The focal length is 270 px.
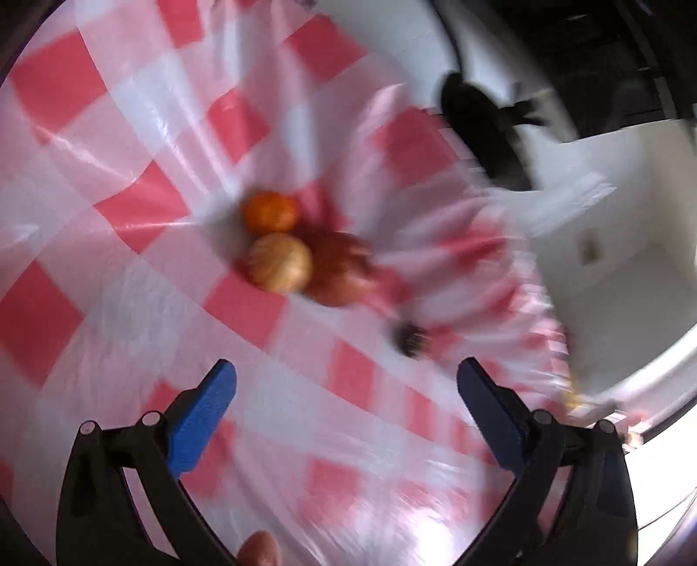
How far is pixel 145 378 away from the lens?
0.114 meters

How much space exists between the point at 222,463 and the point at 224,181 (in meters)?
0.193

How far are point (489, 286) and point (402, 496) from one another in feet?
0.762

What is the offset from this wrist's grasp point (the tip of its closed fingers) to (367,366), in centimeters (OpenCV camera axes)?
(2.1, 4.5, 12.9)

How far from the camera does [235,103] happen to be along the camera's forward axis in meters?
0.165

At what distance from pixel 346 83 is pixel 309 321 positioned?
20.1 centimetres

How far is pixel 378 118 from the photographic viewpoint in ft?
0.581

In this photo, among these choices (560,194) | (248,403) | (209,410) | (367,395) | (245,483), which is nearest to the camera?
(209,410)

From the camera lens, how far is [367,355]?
266 mm

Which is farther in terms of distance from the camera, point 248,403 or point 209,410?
point 248,403

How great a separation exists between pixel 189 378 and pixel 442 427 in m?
0.306

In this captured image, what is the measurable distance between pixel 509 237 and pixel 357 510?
27.9 centimetres

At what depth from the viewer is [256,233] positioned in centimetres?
22.2

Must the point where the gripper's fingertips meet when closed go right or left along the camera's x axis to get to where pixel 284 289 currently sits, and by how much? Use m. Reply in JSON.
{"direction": "left", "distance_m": 0.046}

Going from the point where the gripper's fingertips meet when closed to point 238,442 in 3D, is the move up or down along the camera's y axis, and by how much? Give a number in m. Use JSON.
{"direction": "down", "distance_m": 0.062}

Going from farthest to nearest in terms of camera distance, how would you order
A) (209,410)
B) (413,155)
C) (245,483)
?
(413,155) → (245,483) → (209,410)

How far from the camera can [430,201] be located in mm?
216

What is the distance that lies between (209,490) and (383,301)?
0.251 metres

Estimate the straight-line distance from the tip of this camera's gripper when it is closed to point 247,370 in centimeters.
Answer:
8.1

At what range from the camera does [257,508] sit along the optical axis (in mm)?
118

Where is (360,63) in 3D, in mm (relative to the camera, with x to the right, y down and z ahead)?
(10, -169, 151)

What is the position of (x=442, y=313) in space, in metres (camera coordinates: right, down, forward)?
(0.109, 0.031, 0.294)

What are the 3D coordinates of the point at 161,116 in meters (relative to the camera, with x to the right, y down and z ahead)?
(-0.110, -0.101, 0.106)

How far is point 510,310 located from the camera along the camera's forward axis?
0.274 meters

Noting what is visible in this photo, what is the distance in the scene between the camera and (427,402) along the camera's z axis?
0.305 m

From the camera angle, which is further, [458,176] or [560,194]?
[560,194]

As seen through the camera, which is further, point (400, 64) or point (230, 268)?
point (400, 64)
